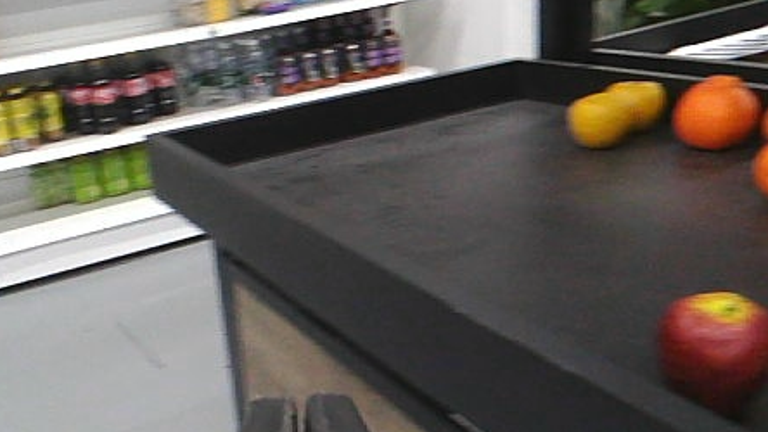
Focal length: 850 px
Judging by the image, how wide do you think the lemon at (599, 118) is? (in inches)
3.3 in
